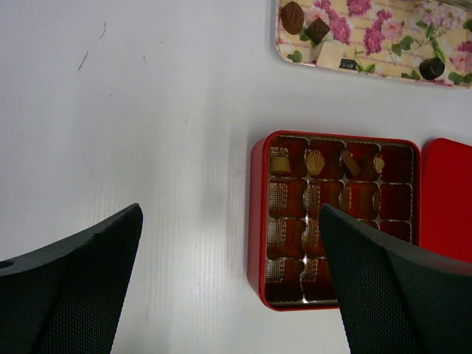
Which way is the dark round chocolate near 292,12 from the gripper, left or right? Easy: right.
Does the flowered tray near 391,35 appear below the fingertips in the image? No.
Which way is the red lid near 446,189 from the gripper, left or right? Easy: right.
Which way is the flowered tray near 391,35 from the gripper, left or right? Easy: right.
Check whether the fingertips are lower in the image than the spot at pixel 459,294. No.
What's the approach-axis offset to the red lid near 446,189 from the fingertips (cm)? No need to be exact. Roughly 15 centimeters ahead of the tips.
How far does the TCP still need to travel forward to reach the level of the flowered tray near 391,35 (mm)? 304 millimeters from the fingertips.
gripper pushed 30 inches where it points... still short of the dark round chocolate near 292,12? No
